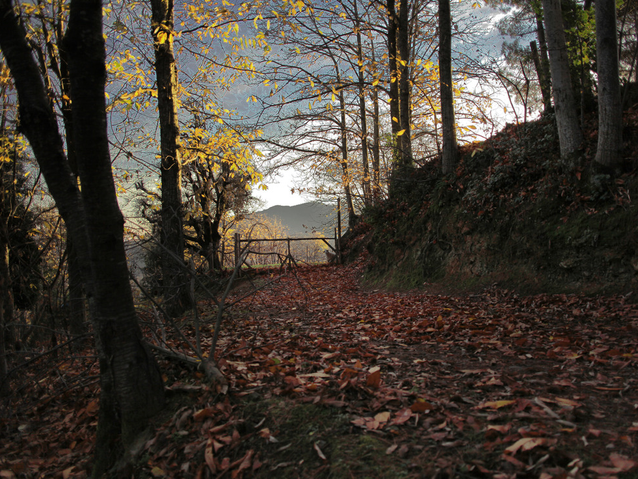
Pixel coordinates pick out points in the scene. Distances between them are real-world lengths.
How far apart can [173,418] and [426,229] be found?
8.32 m

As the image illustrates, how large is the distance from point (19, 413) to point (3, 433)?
1.24 ft

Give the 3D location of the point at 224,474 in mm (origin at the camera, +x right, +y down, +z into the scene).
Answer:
(-559, 1379, 2185)

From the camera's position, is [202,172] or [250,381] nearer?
[250,381]

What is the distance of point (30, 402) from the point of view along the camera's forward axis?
4170mm

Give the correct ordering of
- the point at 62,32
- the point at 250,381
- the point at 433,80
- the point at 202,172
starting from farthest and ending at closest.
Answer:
the point at 202,172 > the point at 433,80 > the point at 62,32 > the point at 250,381

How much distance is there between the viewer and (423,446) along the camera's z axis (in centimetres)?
209

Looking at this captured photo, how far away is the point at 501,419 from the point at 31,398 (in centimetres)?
492

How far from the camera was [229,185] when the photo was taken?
1962 centimetres

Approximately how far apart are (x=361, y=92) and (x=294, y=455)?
12.8 m

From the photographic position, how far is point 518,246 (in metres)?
7.11

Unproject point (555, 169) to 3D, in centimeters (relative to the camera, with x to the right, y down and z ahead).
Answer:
(439, -130, 692)

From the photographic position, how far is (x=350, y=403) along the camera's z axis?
259cm

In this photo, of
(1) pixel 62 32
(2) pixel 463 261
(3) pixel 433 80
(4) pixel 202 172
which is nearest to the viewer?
(1) pixel 62 32

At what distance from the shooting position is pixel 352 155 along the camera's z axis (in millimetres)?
19163

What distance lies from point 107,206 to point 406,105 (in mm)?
10360

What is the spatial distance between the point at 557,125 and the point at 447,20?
3905 mm

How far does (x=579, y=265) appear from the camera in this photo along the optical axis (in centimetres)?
600

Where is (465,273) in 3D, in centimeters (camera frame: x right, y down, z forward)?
(318, 72, 805)

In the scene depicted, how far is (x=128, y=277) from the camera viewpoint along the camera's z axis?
113 inches

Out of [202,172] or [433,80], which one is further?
[202,172]

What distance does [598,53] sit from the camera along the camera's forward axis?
6086mm

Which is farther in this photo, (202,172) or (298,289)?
(202,172)
